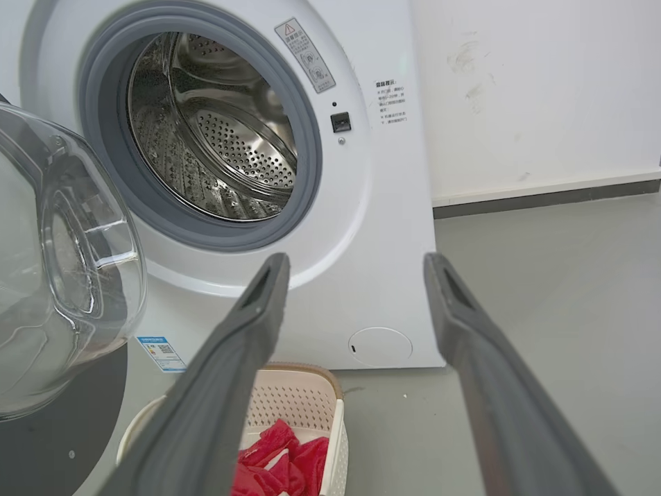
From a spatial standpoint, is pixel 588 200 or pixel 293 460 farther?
pixel 588 200

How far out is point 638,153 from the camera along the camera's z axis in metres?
0.89

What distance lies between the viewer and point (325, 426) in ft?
1.94

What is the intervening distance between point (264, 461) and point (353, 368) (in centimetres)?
21.7

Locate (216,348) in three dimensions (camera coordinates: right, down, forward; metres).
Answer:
(-0.026, 0.023, 0.080)

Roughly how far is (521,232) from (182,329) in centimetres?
89.1

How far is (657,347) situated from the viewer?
0.57 metres

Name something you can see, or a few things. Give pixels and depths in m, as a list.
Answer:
- warning label [304,46]: 0.381 m
- blue sticker [160,349]: 0.732 m

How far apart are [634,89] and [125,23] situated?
3.640ft

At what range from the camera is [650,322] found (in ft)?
2.02

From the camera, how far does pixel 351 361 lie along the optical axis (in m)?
0.65

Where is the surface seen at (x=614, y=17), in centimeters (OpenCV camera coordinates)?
(67.0, -54.5, 74.2)

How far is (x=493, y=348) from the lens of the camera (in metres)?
0.07

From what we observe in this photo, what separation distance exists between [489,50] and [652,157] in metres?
0.56

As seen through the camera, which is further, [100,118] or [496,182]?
[496,182]

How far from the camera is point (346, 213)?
0.49 metres

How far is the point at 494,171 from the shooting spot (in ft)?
3.25

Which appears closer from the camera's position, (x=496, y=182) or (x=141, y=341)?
(x=141, y=341)
